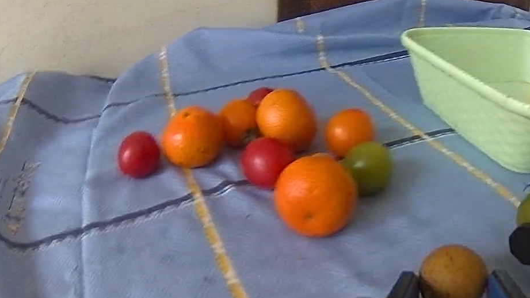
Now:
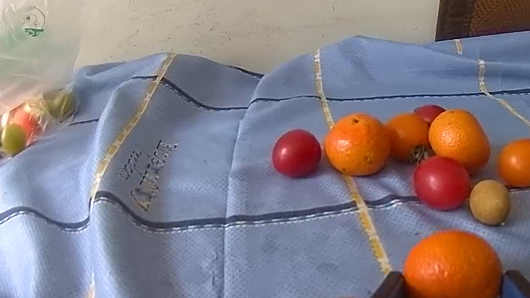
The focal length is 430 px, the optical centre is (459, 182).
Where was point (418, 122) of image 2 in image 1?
[247, 107]
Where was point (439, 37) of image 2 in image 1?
[280, 18]
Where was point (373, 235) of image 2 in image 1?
[208, 222]
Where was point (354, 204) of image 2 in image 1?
[192, 195]
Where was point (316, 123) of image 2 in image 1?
[160, 121]
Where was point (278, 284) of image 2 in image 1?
[128, 282]
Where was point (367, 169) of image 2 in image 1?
[201, 159]
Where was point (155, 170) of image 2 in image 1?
[21, 192]
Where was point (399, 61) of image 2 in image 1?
[240, 47]
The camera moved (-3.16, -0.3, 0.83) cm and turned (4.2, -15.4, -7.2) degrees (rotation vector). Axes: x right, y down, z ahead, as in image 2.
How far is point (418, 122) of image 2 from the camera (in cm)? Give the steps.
Same point in image 1: (247, 107)
Lens distortion: too large to triangulate
Depth ≈ 26.0 cm
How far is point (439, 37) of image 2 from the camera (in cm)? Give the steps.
Same point in image 1: (280, 18)
Lens distortion: too large to triangulate
Depth ≈ 44.1 cm
